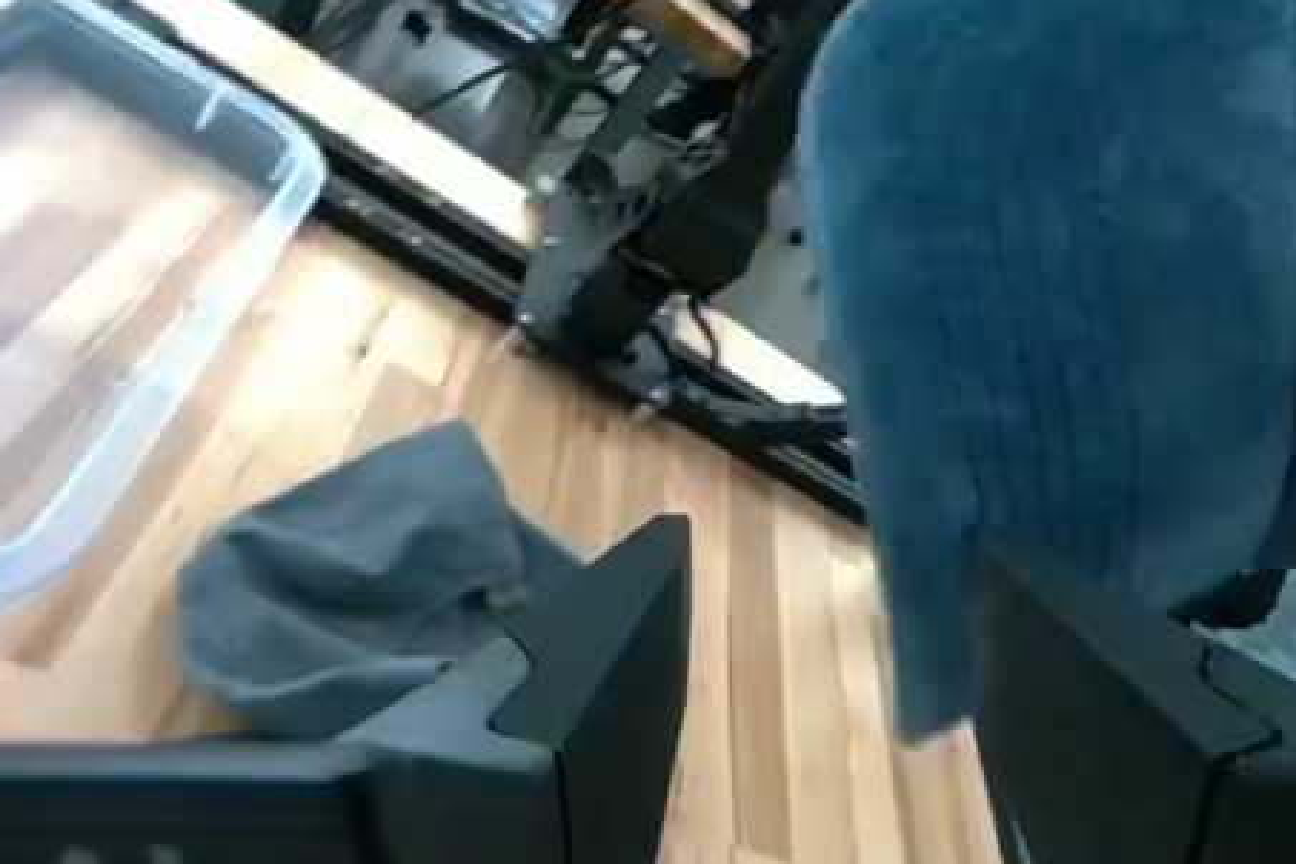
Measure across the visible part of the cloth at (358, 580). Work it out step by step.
True size ≈ 16.6 cm
Edges: (201, 686), (501, 486)
Apparent size = sqrt((501 - 201)^2 + (686 - 486)^2) = 361 px
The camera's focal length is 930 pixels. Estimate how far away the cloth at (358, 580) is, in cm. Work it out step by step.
Depth = focal length * true size / apparent size = 930 * 16.6 / 361 = 42.8 cm
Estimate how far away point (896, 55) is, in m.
0.109
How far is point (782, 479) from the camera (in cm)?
75.7
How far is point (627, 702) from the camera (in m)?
0.070
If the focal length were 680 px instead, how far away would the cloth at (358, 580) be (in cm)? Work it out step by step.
Depth = focal length * true size / apparent size = 680 * 16.6 / 361 = 31.3 cm
